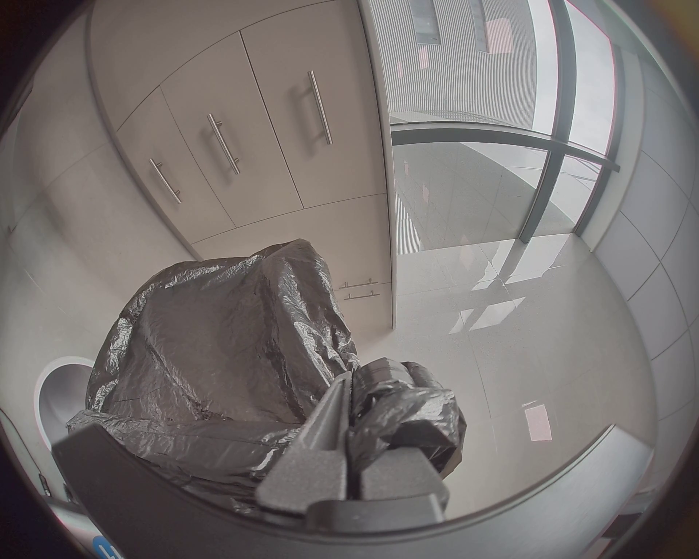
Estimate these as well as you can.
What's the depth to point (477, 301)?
Roughly 1.005 meters.
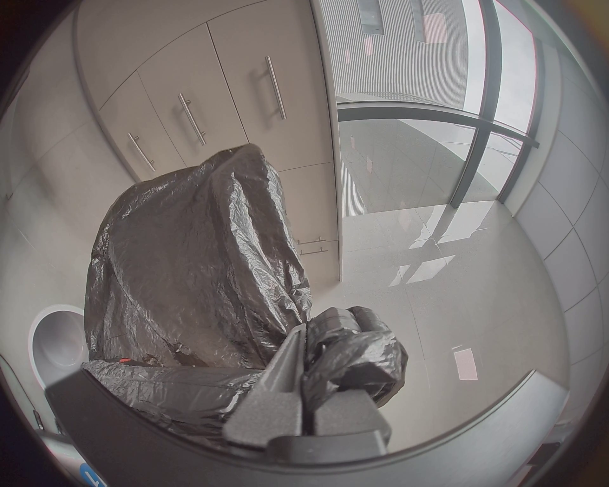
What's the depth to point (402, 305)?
Roughly 0.849 meters.
